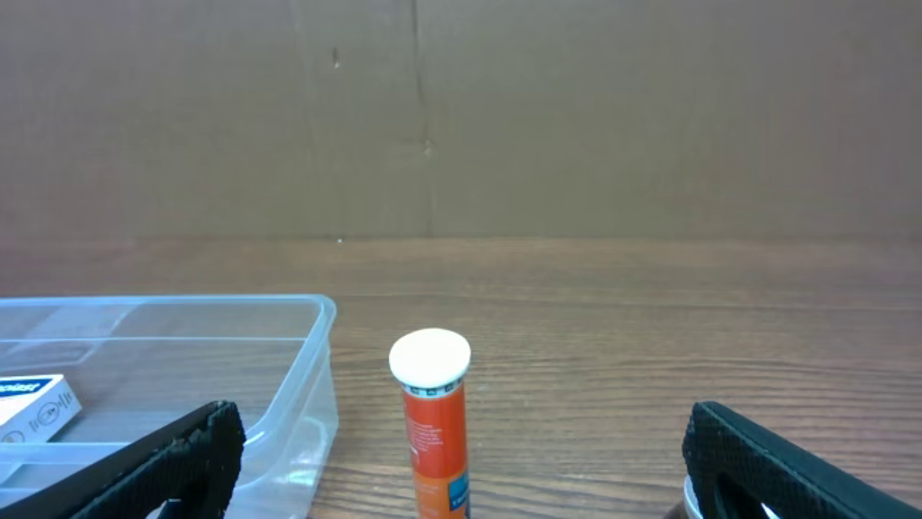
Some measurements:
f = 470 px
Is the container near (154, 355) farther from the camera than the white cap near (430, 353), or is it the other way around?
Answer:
the container
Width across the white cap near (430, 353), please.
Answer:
about 3.3 cm
